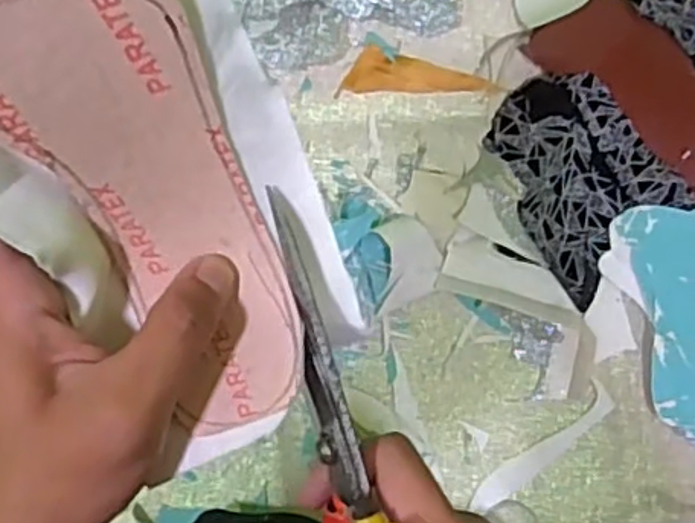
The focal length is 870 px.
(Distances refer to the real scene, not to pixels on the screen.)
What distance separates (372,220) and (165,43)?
409mm

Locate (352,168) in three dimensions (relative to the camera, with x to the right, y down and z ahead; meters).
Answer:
(0.006, -0.070, 0.675)

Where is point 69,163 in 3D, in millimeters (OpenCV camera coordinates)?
(-79, -27, 261)

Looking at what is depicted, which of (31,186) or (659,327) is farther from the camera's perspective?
(659,327)

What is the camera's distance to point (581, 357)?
647mm

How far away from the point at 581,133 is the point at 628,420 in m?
0.22

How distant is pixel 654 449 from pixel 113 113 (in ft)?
1.74

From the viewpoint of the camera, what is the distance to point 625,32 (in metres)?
0.65

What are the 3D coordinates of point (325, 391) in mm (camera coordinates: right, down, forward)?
(-7, 43, 287)

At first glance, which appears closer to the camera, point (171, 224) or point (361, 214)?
point (171, 224)

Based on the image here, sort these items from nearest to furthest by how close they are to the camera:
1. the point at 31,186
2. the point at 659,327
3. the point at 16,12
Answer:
the point at 16,12
the point at 31,186
the point at 659,327

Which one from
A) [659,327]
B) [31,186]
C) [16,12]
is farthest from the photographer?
[659,327]

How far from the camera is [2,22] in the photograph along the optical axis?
0.753 feet

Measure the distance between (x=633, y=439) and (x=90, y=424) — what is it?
1.643ft

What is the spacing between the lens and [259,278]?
11.55 inches

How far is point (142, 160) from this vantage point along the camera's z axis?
268 millimetres

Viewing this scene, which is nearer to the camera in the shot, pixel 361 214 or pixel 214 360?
pixel 214 360

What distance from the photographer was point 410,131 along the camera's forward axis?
67.7 centimetres

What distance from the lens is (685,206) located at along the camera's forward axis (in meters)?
0.65

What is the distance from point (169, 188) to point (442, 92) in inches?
17.14

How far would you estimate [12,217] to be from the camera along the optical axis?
0.26 metres

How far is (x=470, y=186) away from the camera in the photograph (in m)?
0.67

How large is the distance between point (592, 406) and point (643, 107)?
0.756ft
